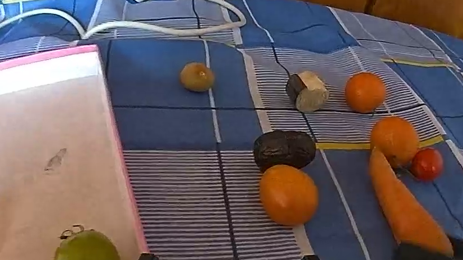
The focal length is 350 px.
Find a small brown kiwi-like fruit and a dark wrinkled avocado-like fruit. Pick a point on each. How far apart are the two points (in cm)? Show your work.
Small brown kiwi-like fruit: pixel (197, 77), depth ≈ 28.1 cm
Dark wrinkled avocado-like fruit: pixel (284, 149), depth ≈ 20.9 cm
Gap in the image plane ≈ 8.9 cm
Depth gap = 28.1 − 20.9 = 7.2 cm
Total distance = √(gap in the image plane² + depth gap²) = √(8.9² + 7.2²) = 11.4 cm
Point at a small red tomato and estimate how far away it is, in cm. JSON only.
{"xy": [427, 163], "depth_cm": 23.4}
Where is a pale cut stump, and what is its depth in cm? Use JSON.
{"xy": [308, 92], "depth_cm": 27.4}
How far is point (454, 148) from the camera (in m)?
0.264
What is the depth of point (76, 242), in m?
0.146
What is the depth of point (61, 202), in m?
0.194
